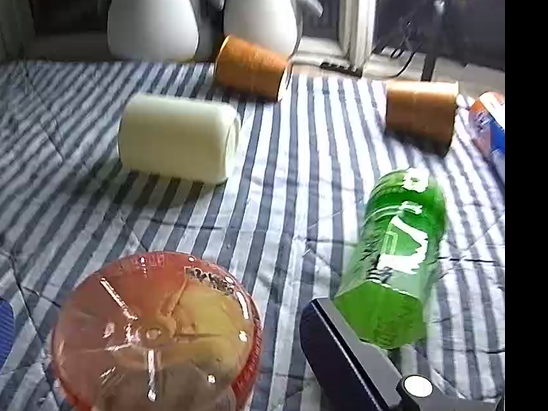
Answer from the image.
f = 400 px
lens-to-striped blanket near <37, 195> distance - 34.5 cm
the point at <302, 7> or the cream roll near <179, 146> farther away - the point at <302, 7>
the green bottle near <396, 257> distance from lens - 23.2 cm
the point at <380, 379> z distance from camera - 8.3 cm
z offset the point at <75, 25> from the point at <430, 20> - 19.7 cm
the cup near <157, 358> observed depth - 13.5 cm
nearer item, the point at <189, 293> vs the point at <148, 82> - the point at <189, 293>
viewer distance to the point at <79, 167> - 38.3 cm
